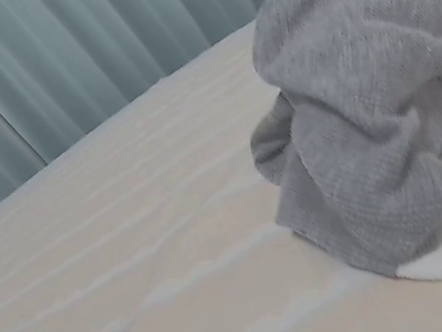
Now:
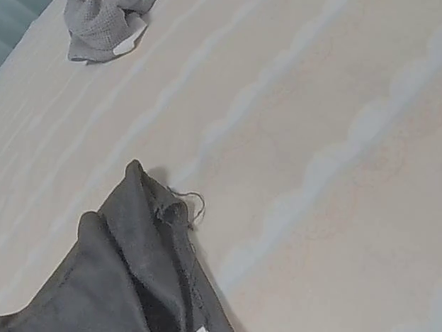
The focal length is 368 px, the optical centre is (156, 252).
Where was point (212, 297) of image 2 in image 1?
out of view
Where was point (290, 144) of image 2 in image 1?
out of view
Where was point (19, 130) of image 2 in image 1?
[128, 272]
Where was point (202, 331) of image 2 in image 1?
out of view
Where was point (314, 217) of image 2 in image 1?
out of view
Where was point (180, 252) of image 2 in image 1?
out of view
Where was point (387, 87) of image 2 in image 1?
out of view
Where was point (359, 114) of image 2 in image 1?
out of view
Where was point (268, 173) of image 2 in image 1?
out of view
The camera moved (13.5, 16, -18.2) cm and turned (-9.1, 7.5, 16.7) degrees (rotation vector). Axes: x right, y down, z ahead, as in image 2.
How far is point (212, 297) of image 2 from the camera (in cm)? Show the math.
Match in image 1: out of view, so can't triangulate
Depth by eye ≈ 16.3 cm
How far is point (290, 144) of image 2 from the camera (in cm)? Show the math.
Match in image 1: out of view, so can't triangulate
Depth by eye ≈ 17.0 cm
